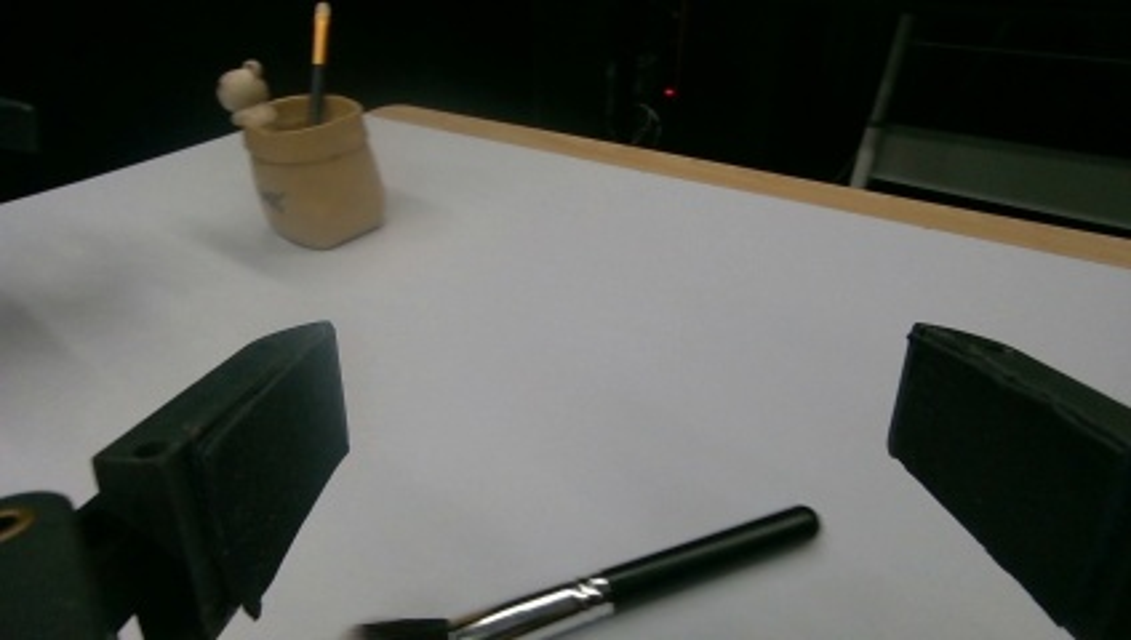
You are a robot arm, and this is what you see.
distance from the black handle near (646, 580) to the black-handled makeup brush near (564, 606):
0.025 meters
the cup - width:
0.070 meters
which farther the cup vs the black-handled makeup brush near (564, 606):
the cup
